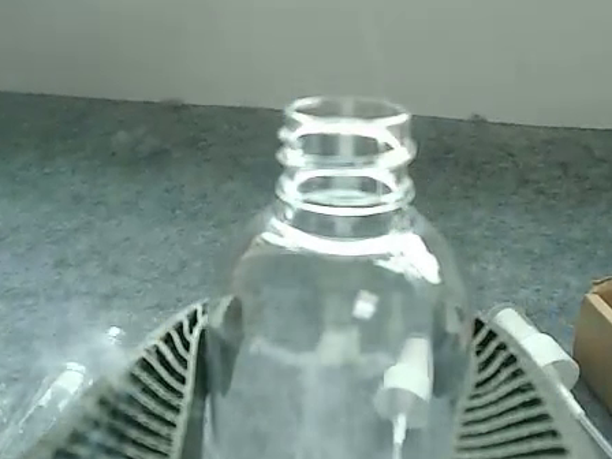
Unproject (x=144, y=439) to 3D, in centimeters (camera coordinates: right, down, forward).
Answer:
(-2.2, 2.9, 8.7)

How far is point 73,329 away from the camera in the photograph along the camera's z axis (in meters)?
0.305

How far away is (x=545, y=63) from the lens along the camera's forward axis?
1.367 ft

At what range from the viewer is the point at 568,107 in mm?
430

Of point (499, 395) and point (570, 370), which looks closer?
point (499, 395)

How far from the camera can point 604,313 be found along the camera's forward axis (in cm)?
23.2

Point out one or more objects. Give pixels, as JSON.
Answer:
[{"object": "clear bottle", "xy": [346, 314]}, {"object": "open bottle", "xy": [346, 191]}]

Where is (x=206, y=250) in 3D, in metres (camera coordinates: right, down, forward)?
(-0.056, 0.012, 0.348)

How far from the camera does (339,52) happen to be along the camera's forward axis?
0.452 m

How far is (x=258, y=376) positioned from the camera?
0.290 feet

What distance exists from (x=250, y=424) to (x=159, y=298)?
0.778ft

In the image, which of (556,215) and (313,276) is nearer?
(313,276)

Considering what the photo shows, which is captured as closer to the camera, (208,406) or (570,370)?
(208,406)

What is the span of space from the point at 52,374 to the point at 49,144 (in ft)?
0.795

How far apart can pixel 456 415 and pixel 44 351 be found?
9.91 inches

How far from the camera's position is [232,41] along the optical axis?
1.543 ft

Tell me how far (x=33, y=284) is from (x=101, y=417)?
27.3 centimetres

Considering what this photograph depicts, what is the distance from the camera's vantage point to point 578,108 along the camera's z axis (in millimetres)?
429
